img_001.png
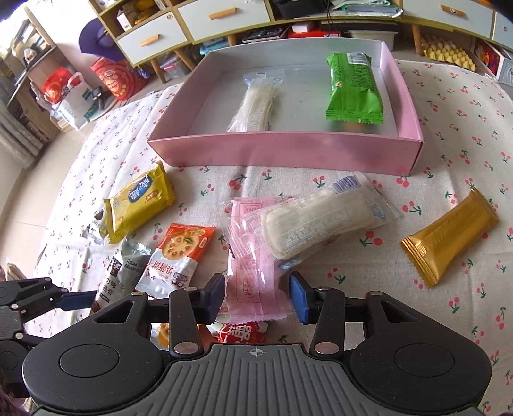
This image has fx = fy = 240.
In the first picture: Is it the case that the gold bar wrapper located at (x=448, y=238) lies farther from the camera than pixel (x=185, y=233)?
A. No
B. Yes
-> A
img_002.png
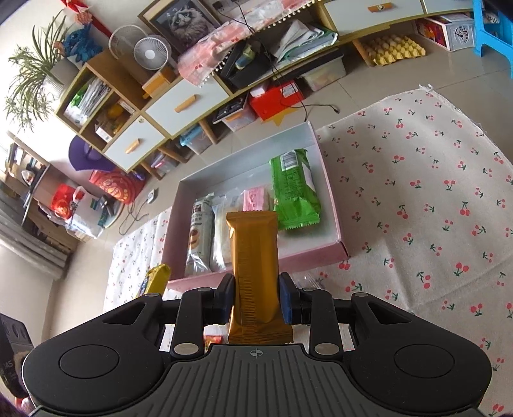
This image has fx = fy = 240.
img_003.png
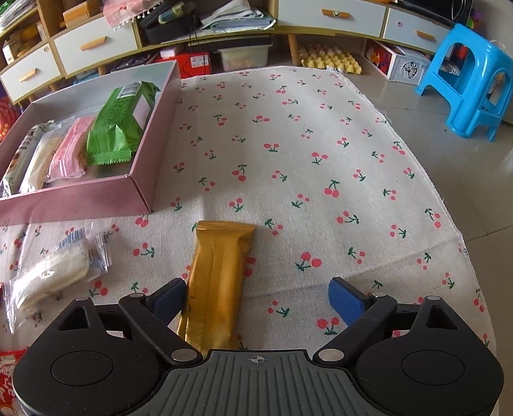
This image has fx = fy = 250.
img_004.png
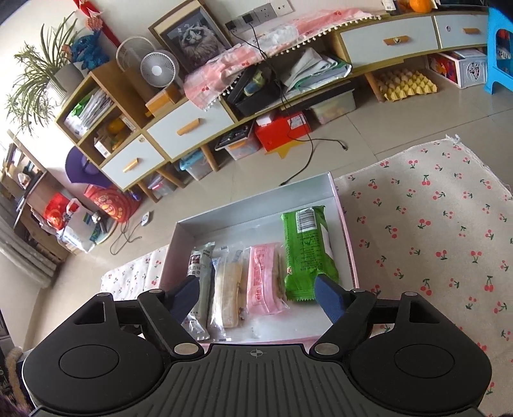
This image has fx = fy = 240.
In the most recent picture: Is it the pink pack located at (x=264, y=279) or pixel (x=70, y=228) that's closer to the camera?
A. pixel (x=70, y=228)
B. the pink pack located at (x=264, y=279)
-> B
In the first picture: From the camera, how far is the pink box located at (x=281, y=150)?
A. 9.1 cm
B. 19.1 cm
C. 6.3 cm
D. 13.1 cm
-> B
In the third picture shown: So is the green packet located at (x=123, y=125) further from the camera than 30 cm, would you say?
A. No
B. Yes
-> A
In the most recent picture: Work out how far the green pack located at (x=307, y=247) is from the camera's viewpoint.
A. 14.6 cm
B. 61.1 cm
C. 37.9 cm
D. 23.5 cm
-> D
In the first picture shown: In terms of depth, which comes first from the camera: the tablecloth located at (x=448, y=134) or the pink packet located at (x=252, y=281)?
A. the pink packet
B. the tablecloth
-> A
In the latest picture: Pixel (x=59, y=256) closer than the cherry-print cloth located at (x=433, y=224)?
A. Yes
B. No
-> B
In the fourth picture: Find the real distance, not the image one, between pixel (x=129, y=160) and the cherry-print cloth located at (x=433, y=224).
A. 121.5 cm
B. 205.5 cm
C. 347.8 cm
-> A
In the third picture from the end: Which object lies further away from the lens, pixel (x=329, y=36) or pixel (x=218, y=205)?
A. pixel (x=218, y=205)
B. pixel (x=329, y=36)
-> B
